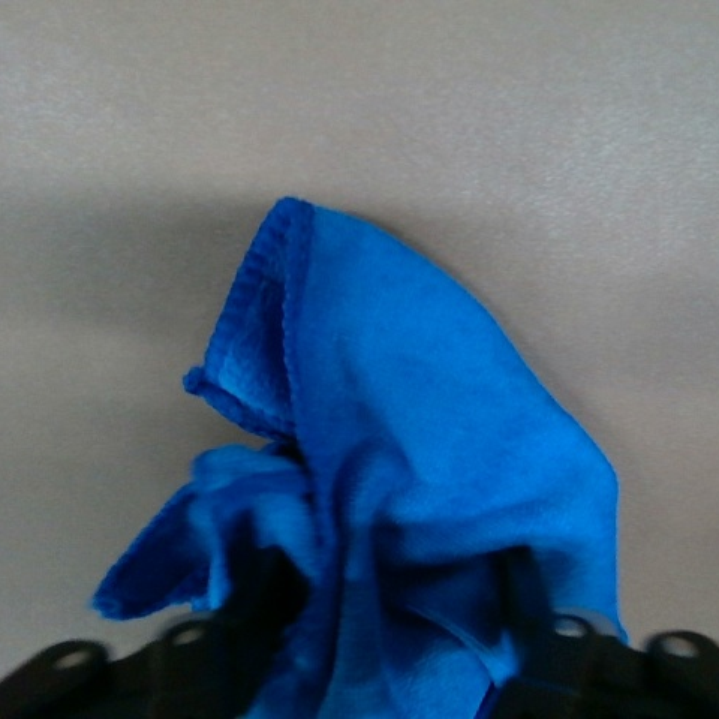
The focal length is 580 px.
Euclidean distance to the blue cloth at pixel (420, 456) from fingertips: 5 centimeters
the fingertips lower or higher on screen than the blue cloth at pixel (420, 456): lower
